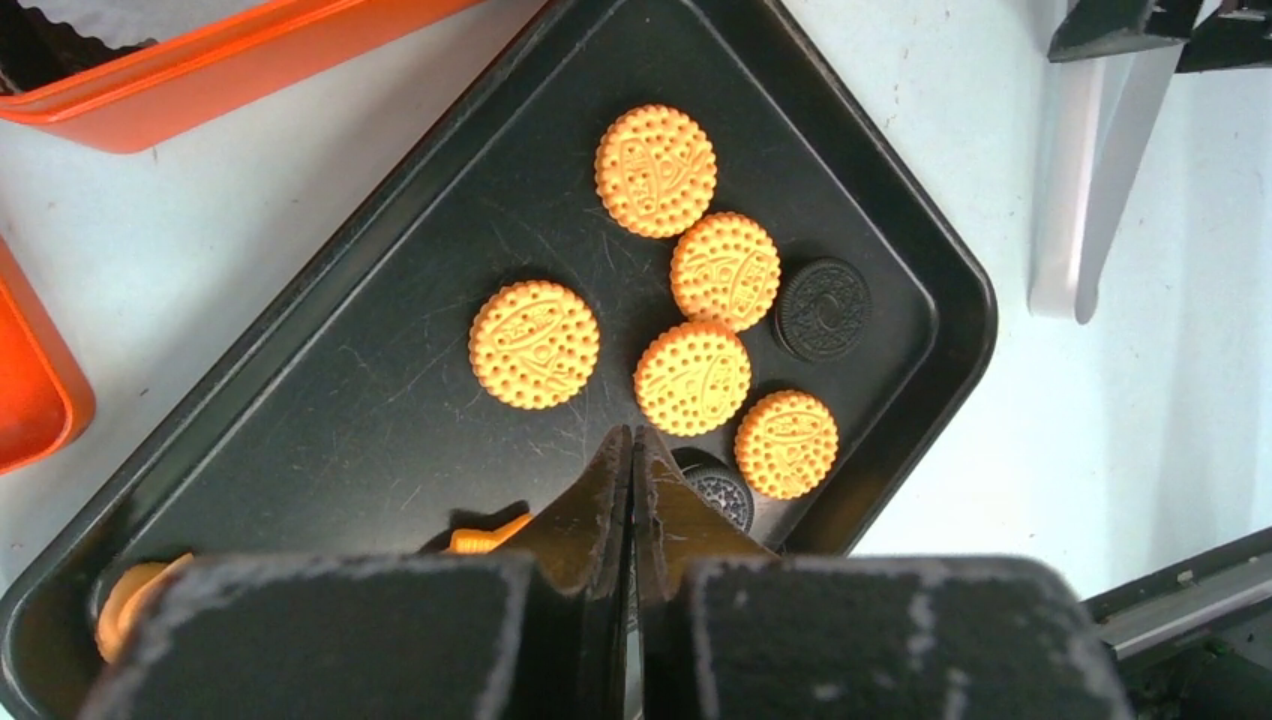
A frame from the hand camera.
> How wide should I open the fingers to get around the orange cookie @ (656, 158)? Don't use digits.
Five centimetres.
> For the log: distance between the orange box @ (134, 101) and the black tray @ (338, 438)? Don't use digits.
Twelve centimetres.
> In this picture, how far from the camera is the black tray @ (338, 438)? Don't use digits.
Twenty-three centimetres.
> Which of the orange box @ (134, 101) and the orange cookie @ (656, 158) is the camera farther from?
The orange cookie.
